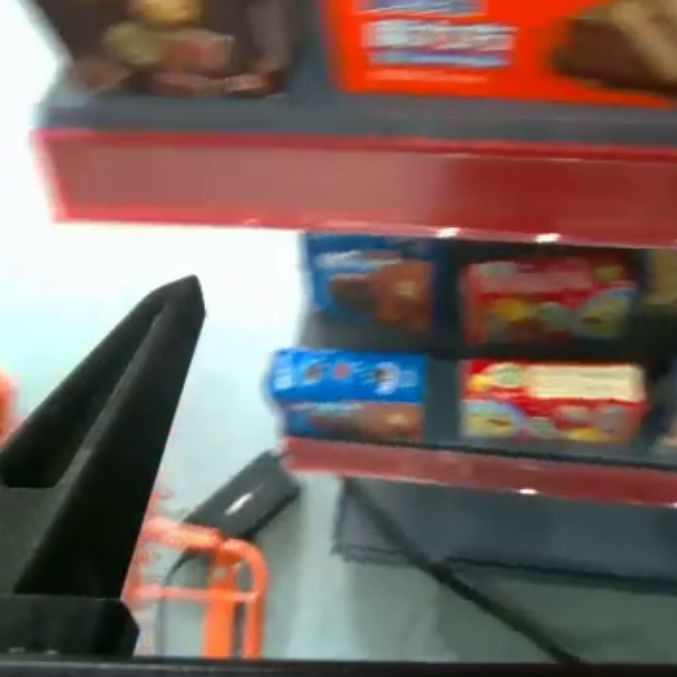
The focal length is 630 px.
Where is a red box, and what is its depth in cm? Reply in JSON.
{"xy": [530, 400], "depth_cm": 53.7}
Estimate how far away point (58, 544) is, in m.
0.075
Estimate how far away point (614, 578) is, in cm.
93.0
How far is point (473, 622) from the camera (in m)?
0.935
